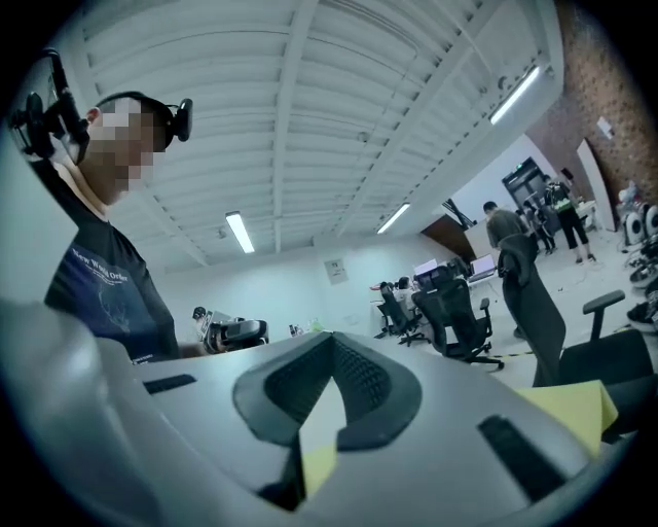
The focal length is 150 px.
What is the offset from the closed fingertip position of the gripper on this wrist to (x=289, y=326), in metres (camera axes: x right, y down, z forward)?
(-0.863, 1.420, 2.916)

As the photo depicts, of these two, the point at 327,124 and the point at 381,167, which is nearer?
the point at 327,124

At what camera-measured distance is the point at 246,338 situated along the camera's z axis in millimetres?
240

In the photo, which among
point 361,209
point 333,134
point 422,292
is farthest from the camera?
point 361,209

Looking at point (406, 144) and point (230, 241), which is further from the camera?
point (230, 241)

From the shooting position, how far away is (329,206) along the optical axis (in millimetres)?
2974

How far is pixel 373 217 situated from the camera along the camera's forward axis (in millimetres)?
3957

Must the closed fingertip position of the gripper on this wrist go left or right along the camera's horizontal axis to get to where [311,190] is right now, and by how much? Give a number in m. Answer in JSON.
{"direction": "left", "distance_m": 0.320}

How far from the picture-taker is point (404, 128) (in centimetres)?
152.7

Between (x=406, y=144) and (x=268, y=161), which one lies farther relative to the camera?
(x=406, y=144)

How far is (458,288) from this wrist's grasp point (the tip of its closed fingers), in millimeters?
1331

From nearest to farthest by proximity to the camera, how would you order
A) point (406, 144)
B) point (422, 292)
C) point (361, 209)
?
point (422, 292), point (406, 144), point (361, 209)

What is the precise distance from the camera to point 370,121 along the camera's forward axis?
149.0cm

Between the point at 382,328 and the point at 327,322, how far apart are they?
1.415 metres

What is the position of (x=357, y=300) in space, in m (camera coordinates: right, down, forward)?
(0.635, 1.048, 3.621)

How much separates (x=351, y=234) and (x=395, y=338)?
2.902 metres

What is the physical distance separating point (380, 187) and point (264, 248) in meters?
2.943

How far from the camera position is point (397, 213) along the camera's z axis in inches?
124.16

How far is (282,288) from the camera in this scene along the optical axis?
3.314 m

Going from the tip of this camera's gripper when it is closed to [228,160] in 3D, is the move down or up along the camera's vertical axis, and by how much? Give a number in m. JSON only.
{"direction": "up", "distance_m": 1.163}

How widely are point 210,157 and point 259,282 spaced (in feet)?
8.482

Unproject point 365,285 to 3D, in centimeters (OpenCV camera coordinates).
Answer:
(87.5, 73.5, 382.3)

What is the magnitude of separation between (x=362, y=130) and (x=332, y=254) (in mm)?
2804

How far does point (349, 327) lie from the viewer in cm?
330.6

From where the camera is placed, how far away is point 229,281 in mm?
3067

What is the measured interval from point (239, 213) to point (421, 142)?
9.441ft

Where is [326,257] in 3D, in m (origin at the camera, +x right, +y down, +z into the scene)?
(-0.112, 0.031, 3.844)
